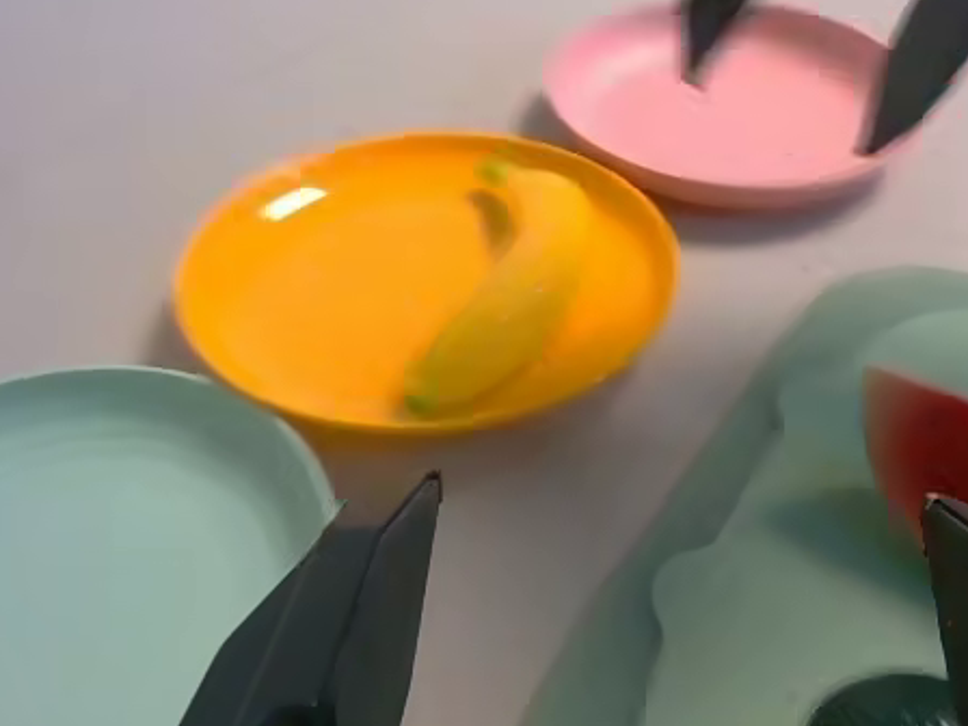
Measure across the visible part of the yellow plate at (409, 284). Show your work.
True size ≈ 19.1 cm
Edge pixels: (176, 284), (675, 284)
Size in pixels = 675 - 176 = 499 px
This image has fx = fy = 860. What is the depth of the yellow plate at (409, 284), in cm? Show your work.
Distance from the camera = focal length * true size / size in pixels = 860 * 19.1 / 499 = 32.9 cm
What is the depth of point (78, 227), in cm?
39.1
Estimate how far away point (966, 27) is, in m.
0.246
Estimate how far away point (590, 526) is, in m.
0.274
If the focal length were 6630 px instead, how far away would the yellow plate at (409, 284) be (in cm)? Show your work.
Distance from the camera = focal length * true size / size in pixels = 6630 * 19.1 / 499 = 253.8 cm
